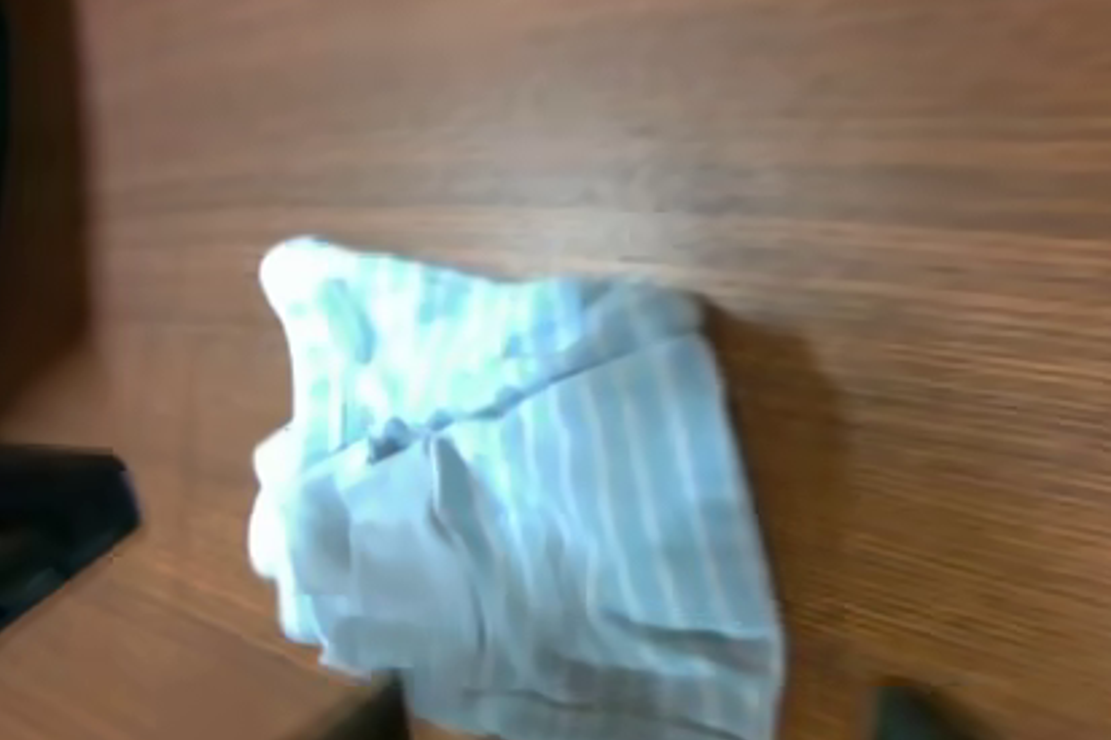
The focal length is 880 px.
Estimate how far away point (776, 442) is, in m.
0.20
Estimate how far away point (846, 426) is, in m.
0.19
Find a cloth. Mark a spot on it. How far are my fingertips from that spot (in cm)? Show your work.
Where the fingertips would meet: at (662, 713), depth ~ 9.5 cm
Cloth: at (507, 542), depth ~ 21.2 cm
Ahead = object depth - fingertip depth = 21.2 - 9.5 = 11.7 cm
Right of the fingertips ~ -3.8 cm
Down from the fingertips ~ 0.1 cm
Straight-line distance = sqrt(ahead**2 + right**2 + down**2) = sqrt(11.7**2 + (-3.8)**2 + 0.1**2) = 12.3 cm
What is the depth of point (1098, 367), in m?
0.17
